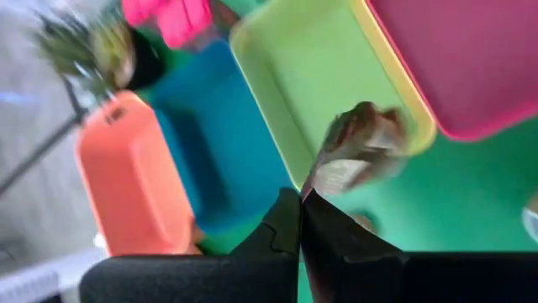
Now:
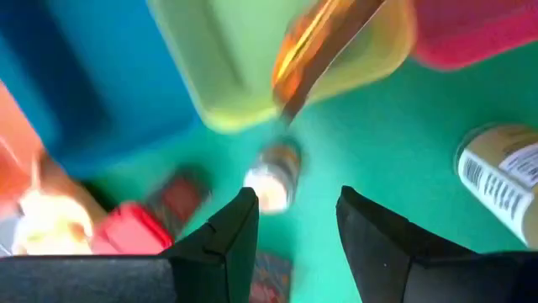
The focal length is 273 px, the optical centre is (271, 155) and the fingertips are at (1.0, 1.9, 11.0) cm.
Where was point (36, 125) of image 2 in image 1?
[191, 201]
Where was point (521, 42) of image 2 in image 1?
[521, 121]
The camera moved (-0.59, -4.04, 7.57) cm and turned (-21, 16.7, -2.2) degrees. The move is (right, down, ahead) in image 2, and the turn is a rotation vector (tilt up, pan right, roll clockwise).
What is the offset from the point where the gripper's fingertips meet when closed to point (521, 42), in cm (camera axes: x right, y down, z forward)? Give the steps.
Same point in image 1: (521, 121)
Lens distortion: small
Without the rotation = (521, 121) rotated by (21, -16.7, 2.2) degrees = (422, 35)
Parallax in x = 422 - 521 = -99 px
Pixels from centre = 422 - 271 = 151 px
Depth = (focal length * move right - pixels from centre * move ahead) / parallax = (273 * (-0.59) - 151 * 7.57) / (-99) = (-161.07 - 1143.07) / (-99) = -1304.14 / (-99) = 13.2 cm
Right of the camera = (x - centre x) * depth / focal length = (521 - 271) * 13.2 / 273 = 12.1 cm
Down from the camera = (y - centre y) * depth / focal length = (42 - 155) * 13.2 / 273 = -5.5 cm
Offset = (right, down, depth) - fingertips = (12.1, -5.5, 13.2) - (1.0, 1.9, 11.0) = (11.1, -7.4, 2.2) cm
Between the fingers? no
